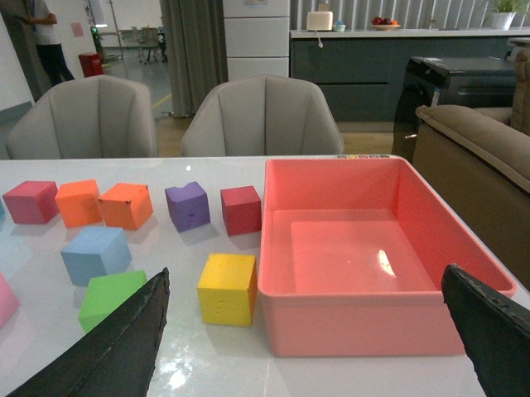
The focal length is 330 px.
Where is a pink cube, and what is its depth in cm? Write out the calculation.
Position in the image: (240, 202)
Edge pixels: (238, 187), (245, 233)
Span in pixels = √((245 - 238)² + (233 - 187)²) = 47 px
Real span ≈ 8.1 cm
Depth = focal length × real span / span in pixels = 330 × 8.1 / 47 = 56.9 cm
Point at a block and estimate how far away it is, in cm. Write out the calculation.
Position in the image: (227, 287)
Edge pixels: (226, 254), (226, 324)
Span in pixels = 324 - 254 = 70 px
Real span ≈ 8.5 cm
Depth = focal length × real span / span in pixels = 330 × 8.5 / 70 = 40.1 cm
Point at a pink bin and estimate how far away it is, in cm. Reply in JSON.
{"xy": [361, 240], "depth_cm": 55.1}
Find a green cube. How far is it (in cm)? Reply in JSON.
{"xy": [108, 291], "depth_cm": 36.7}
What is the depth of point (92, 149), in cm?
105.8
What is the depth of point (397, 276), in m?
0.474
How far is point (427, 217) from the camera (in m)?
0.484
